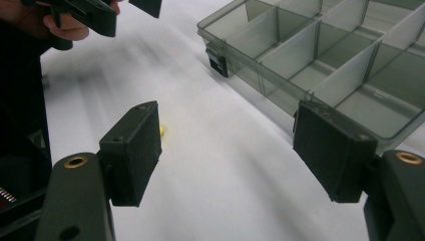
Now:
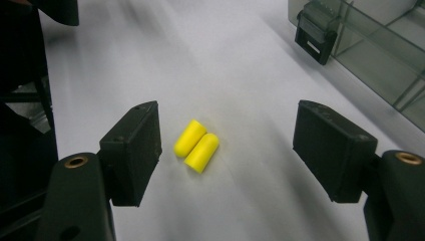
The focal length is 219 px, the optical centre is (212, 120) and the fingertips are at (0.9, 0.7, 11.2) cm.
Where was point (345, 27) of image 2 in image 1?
[229, 54]
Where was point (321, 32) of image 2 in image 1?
[216, 57]
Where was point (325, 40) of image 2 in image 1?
[220, 62]
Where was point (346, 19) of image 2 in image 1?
[226, 50]
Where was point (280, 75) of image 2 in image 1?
[203, 87]
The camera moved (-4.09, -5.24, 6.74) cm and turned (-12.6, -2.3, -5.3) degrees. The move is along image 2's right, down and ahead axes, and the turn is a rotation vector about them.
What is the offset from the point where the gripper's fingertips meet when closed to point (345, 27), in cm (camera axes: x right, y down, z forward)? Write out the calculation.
In image 1: (229, 54)
Lens distortion: small
Corrected for the turn = (229, 54) rotated by (12.6, 2.3, 5.3) degrees = (249, -1)
Parallax in x = 249 - 345 = -96 px
Pixels from centre = 249 - 212 = 37 px
Depth = (focal length × move right - pixels from centre × move ahead) / parallax = (219 × (-4.09) - 37 × 6.74) / (-96) = (-895.71 - 249.38) / (-96) = -1145.09 / (-96) = 11.9 cm
Right of the camera = (x - centre x) × depth / focal length = (345 - 212) × 11.9 / 219 = 7.2 cm
Down from the camera = (y - centre y) × depth / focal length = (27 - 120) × 11.9 / 219 = -5.1 cm
From the fingertips = (right, down, depth) - fingertips = (7.2, -5.1, 11.9) - (0.9, 0.7, 11.2) = (6.3, -5.8, 0.7) cm
Between the fingers? no
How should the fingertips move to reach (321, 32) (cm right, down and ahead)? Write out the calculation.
In image 1: (216, 57)
Lens distortion: small
Corrected for the turn = (216, 57) rotated by (12.6, 2.3, 5.3) degrees = (234, 1)
Parallax in x = 234 - 321 = -87 px
Pixels from centre = 234 - 212 = 22 px
Depth = (focal length × move right - pixels from centre × move ahead) / parallax = (219 × (-4.09) - 22 × 6.74) / (-87) = (-895.71 - 148.28) / (-87) = -1043.99 / (-87) = 12.0 cm
Right of the camera = (x - centre x) × depth / focal length = (321 - 212) × 12.0 / 219 = 6.0 cm
Down from the camera = (y - centre y) × depth / focal length = (32 - 120) × 12.0 / 219 = -4.8 cm
From the fingertips = (right, down, depth) - fingertips = (6.0, -4.8, 12.0) - (0.9, 0.7, 11.2) = (5.1, -5.5, 0.8) cm
Between the fingers? no
